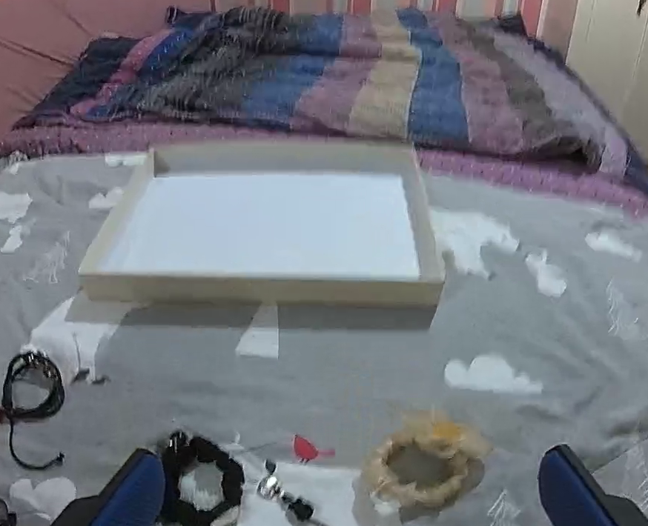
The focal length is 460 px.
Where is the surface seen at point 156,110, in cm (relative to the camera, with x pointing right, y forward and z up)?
(-53.0, 133.1, 49.2)

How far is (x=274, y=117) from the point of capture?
1239 mm

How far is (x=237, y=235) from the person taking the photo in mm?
468

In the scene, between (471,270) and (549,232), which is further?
(549,232)

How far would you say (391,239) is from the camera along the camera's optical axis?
18.27 inches

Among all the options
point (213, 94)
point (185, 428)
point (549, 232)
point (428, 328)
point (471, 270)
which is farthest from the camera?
point (213, 94)

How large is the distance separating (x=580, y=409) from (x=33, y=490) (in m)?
0.43

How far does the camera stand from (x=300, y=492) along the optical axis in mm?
272

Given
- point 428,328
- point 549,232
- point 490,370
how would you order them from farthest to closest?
1. point 549,232
2. point 428,328
3. point 490,370

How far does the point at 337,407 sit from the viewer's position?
0.32m

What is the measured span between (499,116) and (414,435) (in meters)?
1.17

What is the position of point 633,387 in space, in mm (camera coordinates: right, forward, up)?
(271, 322, -102)

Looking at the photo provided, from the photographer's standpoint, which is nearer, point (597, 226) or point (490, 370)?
point (490, 370)

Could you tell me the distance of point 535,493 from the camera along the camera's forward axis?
26.3 cm

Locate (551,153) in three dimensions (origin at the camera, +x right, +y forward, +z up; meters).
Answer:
(0.607, 1.102, 0.310)

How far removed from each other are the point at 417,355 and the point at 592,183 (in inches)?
39.85

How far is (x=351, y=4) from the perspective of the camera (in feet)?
8.62

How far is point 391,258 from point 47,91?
1785 mm

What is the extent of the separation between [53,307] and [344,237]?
11.93 inches

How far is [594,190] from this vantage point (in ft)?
3.46

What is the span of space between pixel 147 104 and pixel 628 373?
147.1cm

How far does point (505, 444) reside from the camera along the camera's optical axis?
11.59 inches
